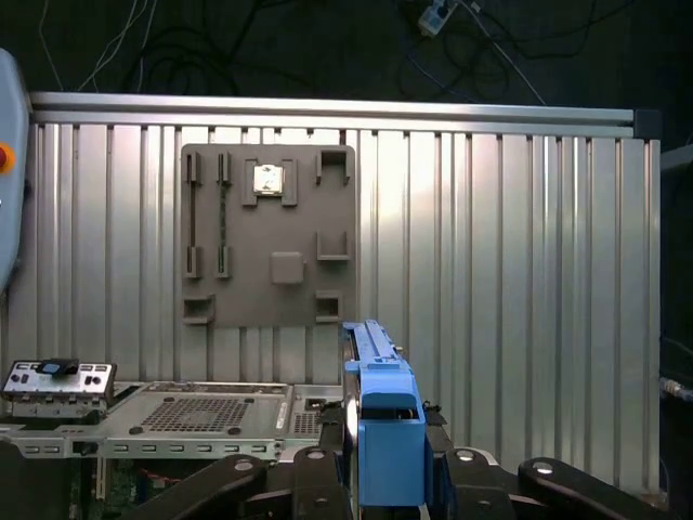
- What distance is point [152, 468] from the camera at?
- 0.351 meters
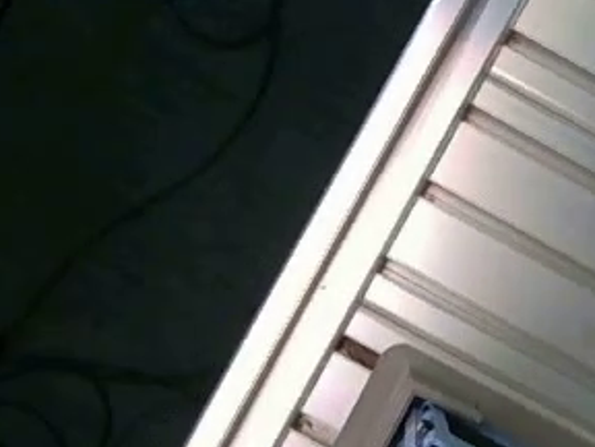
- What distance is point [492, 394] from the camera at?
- 0.350 meters
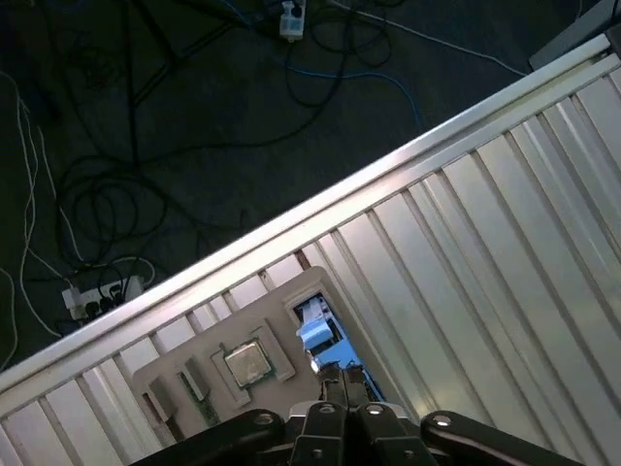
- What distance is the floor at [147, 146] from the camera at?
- 1.172 meters
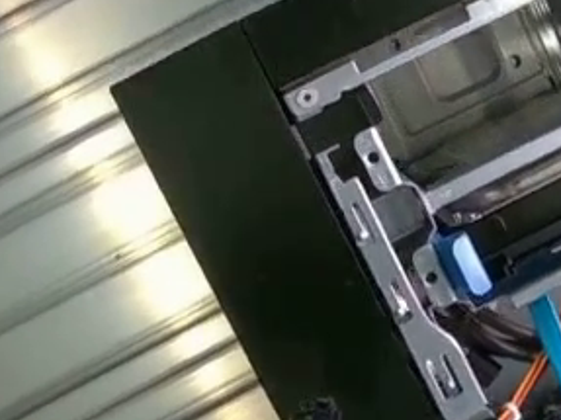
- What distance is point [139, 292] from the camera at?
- 0.382 meters
